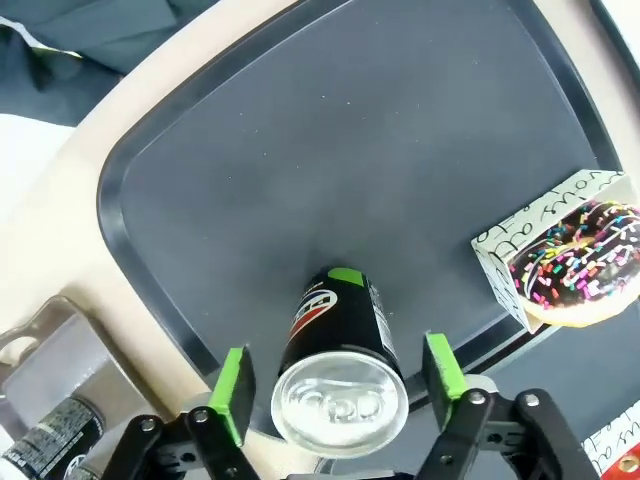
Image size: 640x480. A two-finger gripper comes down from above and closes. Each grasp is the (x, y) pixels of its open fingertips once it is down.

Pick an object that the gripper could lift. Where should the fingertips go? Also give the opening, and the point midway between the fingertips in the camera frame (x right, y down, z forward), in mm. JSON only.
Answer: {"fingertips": [[258, 367], [423, 371]], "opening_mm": 73, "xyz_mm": [9, 56, 152]}

